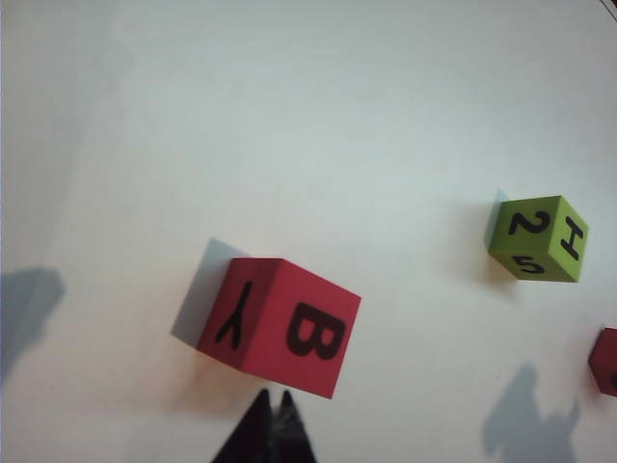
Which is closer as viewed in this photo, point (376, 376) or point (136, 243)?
point (136, 243)

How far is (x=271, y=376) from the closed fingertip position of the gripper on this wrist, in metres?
0.093

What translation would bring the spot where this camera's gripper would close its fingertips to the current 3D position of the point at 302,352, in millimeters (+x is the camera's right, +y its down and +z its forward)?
(3, 15, 100)

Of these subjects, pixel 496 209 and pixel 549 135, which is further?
pixel 549 135

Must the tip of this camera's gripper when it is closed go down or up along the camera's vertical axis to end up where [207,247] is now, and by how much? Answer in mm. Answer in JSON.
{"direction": "up", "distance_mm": 30}

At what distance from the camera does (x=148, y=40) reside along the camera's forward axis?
8.28 inches

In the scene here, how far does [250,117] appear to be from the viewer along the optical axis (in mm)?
240

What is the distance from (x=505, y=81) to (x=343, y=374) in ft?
0.963

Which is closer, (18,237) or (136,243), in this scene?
(18,237)

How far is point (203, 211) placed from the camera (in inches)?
8.76

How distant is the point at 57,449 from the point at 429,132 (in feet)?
0.956

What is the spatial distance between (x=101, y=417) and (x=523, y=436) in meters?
0.349

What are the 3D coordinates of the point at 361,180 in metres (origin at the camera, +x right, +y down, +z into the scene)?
(0.029, -0.034, 0.286)

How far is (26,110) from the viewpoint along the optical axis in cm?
18.0

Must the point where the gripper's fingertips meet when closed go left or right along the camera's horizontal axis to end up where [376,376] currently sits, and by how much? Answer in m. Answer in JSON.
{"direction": "right", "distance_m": 0.048}

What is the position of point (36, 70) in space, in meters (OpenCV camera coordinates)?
(-0.117, -0.067, 0.183)

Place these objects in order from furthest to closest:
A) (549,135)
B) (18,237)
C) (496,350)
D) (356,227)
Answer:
(549,135)
(496,350)
(356,227)
(18,237)

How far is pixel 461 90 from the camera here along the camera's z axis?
1.155ft

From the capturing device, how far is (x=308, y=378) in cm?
19.6

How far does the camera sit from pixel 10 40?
6.99 inches

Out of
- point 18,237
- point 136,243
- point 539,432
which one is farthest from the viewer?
point 539,432

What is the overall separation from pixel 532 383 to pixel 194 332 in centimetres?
32.2

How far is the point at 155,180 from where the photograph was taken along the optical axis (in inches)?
8.24

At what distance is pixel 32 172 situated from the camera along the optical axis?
181 millimetres

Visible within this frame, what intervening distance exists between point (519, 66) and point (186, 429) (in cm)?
40.0

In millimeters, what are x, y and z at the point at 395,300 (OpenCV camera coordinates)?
(54, 47, 300)

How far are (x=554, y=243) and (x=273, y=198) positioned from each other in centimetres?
22.1
